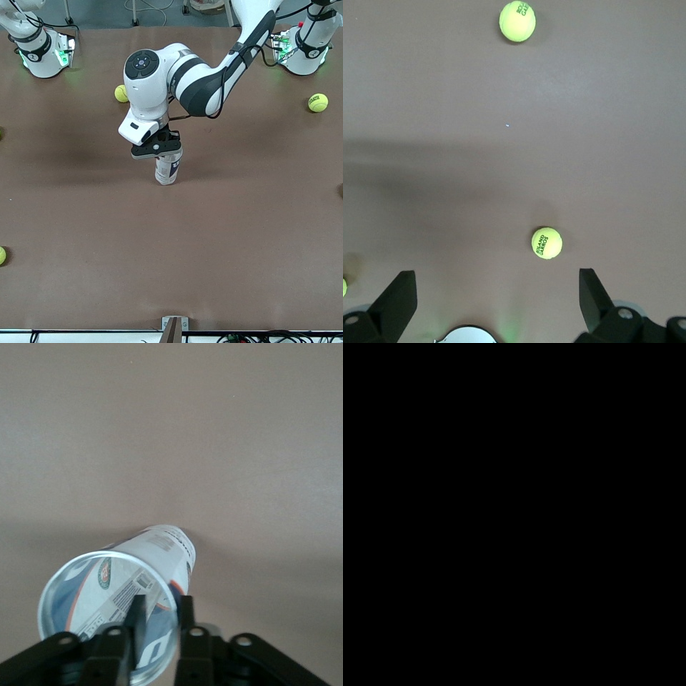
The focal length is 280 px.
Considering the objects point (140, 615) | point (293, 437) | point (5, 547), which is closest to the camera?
point (140, 615)

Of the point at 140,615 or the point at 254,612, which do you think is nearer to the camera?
the point at 140,615

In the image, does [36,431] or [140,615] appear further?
[36,431]

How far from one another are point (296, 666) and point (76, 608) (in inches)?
5.21

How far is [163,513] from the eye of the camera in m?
0.35

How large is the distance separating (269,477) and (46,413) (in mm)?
291

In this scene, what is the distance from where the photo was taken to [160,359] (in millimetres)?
343

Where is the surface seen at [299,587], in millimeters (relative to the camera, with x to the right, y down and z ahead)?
(161, 93, 342)

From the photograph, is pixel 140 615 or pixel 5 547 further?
pixel 5 547

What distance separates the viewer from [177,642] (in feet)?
0.48

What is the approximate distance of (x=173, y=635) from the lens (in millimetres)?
146

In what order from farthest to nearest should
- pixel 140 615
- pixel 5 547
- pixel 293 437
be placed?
pixel 5 547
pixel 293 437
pixel 140 615

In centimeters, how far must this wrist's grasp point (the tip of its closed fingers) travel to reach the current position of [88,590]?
5.9

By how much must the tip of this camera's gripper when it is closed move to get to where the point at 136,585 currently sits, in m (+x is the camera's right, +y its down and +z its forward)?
(-0.024, -0.004, 0.070)

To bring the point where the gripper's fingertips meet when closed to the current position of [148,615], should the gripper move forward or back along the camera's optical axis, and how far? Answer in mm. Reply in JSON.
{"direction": "forward", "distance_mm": 23}

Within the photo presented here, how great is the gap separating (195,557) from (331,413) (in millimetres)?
245

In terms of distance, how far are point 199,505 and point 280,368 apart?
0.20m

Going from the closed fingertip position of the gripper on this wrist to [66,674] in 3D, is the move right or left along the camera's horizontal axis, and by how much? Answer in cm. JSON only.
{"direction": "left", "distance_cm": 3.5}

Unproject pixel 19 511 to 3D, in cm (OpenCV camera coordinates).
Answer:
(-19.4, -0.4, 35.7)

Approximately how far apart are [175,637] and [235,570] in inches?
8.53

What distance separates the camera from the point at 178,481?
34.6cm

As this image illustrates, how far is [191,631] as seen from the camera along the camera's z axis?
119mm

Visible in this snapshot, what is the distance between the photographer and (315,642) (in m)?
0.34

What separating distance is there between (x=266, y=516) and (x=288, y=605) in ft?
0.38

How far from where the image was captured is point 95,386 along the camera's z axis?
34.8 centimetres

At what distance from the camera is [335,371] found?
33.3 cm

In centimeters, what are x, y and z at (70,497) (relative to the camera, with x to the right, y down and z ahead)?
(-12.8, -2.1, 35.4)
